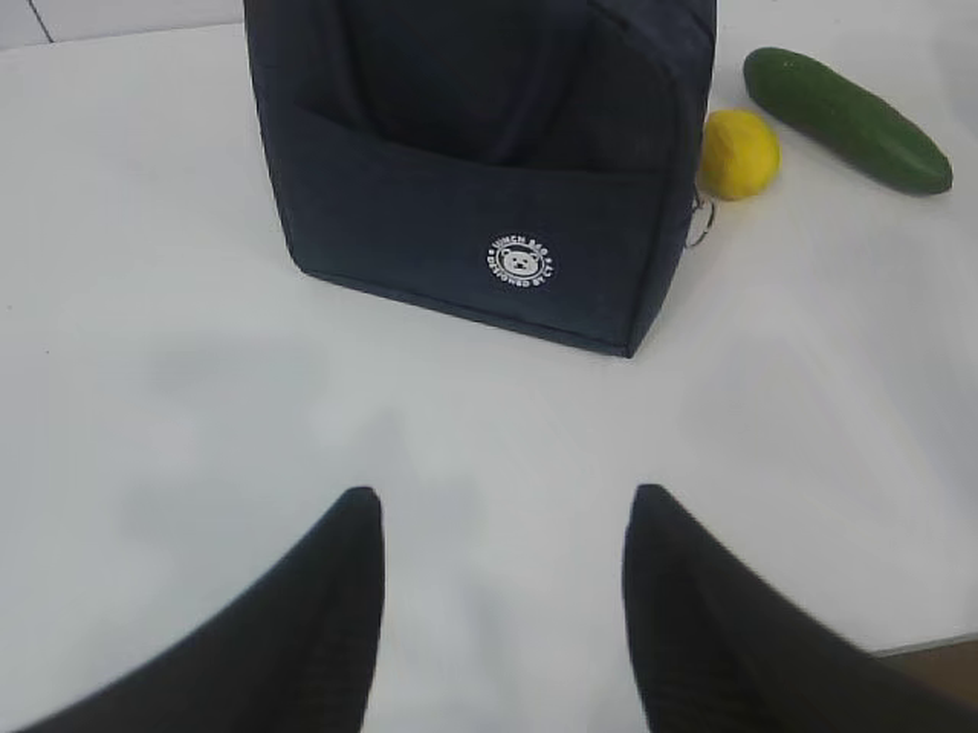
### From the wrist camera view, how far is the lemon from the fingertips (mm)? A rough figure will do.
424mm

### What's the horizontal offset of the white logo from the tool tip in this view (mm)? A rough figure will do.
right 11mm

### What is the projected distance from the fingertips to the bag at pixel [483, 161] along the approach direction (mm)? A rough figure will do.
256mm

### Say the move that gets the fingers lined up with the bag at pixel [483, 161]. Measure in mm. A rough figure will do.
left 6mm and up 26mm

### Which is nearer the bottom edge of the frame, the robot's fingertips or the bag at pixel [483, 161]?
the robot's fingertips

